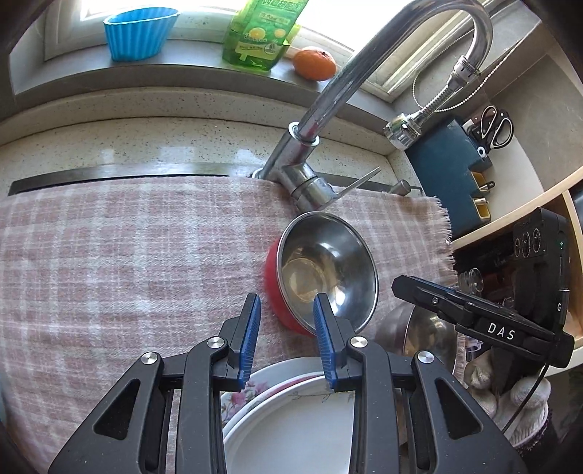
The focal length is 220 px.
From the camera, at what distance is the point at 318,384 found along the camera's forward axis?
5.86 inches

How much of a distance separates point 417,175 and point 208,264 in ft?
1.55

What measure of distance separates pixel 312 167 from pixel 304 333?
10.58 inches

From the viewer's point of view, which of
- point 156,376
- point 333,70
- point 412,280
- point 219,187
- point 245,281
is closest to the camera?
point 156,376

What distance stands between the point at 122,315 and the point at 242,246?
0.13 meters

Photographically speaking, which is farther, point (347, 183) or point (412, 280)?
point (347, 183)

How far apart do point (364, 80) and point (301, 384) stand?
23.9 centimetres

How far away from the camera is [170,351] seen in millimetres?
149

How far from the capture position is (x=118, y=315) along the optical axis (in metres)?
0.14

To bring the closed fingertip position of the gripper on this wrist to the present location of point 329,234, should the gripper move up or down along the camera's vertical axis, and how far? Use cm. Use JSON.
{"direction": "up", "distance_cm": 4.2}

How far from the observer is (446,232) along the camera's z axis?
1.207 ft

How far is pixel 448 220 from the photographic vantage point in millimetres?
366

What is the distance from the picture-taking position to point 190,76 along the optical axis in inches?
8.79

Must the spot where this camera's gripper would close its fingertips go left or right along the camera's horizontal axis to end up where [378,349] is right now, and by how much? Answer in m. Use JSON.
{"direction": "right", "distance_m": 0.035}

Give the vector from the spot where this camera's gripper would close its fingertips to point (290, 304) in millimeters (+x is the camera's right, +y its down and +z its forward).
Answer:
(2, 8, 19)

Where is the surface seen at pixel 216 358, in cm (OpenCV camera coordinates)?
(-2.6, 4.3, 7.1)

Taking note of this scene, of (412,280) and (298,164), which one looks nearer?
(412,280)

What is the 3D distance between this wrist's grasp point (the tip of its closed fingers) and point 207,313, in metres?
0.09

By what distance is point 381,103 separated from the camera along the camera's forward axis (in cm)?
43.1

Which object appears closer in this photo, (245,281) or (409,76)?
(245,281)

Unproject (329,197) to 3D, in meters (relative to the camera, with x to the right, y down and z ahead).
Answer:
(0.044, -0.047, 0.226)

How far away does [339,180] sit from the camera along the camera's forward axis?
36.2 centimetres

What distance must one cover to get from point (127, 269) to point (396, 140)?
37.5cm

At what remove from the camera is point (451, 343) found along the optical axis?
8.63 inches

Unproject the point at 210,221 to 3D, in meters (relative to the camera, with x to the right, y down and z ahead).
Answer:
(-0.075, -0.020, 0.210)

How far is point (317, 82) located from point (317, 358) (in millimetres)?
407

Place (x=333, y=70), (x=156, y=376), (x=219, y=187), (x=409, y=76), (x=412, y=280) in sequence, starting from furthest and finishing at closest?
(x=409, y=76) → (x=333, y=70) → (x=219, y=187) → (x=412, y=280) → (x=156, y=376)
